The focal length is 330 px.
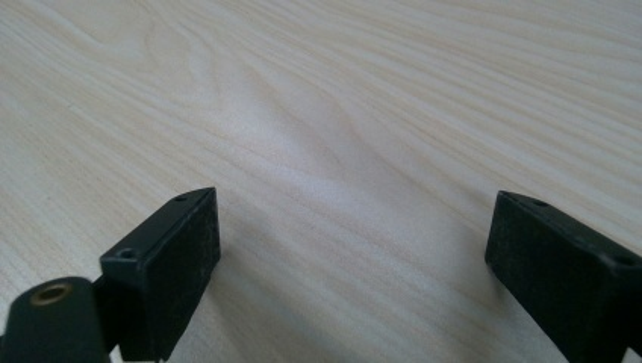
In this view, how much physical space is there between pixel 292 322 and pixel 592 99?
14.3cm

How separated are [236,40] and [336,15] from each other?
0.161 ft

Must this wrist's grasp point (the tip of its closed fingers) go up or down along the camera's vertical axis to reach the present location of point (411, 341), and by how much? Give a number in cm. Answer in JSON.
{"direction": "down", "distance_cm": 3.7}

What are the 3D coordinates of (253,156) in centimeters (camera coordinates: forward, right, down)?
(11.9, -2.4, -0.9)

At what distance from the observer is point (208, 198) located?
77 mm

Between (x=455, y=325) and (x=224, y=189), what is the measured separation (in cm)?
8.2

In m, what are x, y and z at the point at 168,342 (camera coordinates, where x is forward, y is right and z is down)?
(0.062, -0.029, 0.030)

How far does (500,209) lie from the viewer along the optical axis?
8.3 cm

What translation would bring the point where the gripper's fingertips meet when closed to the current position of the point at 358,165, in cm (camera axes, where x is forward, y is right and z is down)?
(0.5, 0.5, -1.2)

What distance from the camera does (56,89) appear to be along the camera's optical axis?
5.31 inches

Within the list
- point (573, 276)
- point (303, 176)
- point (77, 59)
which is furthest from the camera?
point (77, 59)

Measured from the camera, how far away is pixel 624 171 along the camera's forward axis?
115 millimetres

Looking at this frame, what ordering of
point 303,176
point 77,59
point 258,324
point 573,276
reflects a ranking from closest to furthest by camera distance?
point 573,276
point 258,324
point 303,176
point 77,59

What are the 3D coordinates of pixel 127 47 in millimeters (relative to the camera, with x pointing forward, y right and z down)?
(147, -87, -60)

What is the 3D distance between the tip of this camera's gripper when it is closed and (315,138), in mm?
27

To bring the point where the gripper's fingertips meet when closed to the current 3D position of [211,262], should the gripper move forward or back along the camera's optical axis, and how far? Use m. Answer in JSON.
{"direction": "back", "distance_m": 0.020}

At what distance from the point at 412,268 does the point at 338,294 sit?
0.024 m

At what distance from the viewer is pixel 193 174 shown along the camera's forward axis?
11.5 centimetres

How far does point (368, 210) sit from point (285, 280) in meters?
0.035

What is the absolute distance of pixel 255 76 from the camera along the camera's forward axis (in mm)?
138

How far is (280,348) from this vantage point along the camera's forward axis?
89mm

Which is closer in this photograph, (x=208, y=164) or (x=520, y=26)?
(x=208, y=164)

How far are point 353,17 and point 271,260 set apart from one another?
12.1 centimetres

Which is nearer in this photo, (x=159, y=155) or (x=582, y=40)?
(x=159, y=155)

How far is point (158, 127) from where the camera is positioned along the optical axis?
0.125m

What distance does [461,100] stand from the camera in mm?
131

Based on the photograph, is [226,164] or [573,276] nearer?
[573,276]
